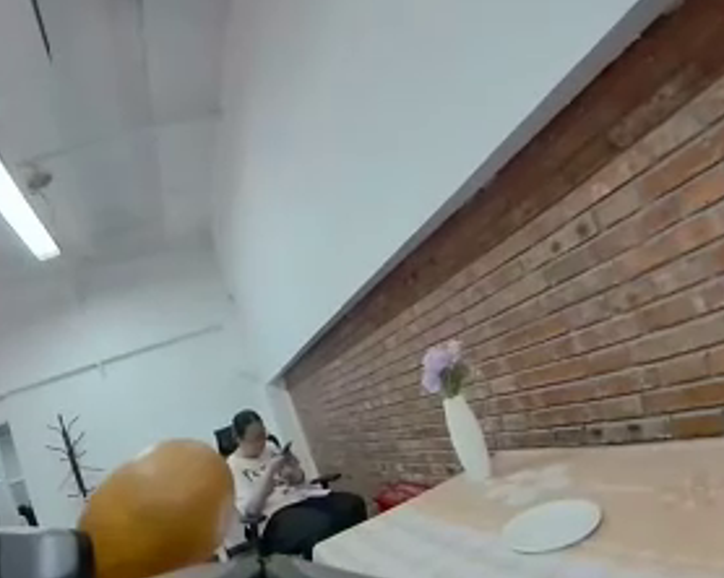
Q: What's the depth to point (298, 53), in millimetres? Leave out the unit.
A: 1519
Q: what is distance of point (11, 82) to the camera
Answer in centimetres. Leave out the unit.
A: 131.1
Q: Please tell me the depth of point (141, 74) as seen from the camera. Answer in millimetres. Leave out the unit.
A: 2067
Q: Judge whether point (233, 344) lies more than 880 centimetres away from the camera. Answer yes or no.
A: No.
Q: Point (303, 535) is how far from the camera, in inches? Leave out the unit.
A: 65.6
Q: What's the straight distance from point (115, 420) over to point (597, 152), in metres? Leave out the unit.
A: 3.750
